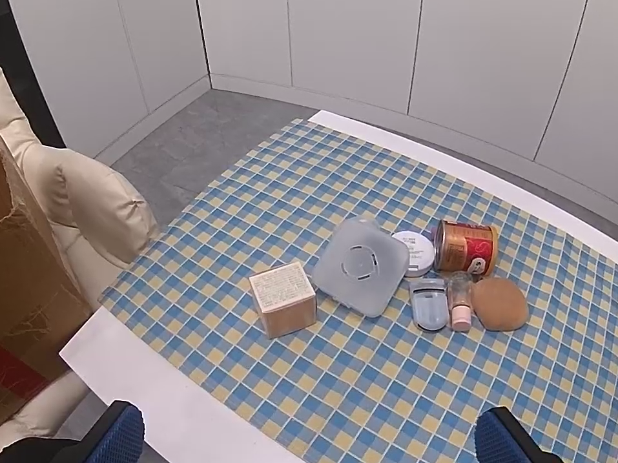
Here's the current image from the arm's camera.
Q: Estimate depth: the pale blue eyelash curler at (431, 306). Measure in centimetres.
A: 37.9 centimetres from the camera.
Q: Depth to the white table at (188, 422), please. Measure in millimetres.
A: It's 333 millimetres away.
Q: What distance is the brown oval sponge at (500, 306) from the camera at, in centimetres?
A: About 37.5 centimetres.
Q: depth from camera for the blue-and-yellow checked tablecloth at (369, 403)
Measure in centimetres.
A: The camera is 34.1 centimetres from the blue-and-yellow checked tablecloth at (369, 403).
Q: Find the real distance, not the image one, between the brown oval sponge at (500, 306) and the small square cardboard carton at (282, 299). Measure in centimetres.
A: About 22.2 centimetres, straight-line.
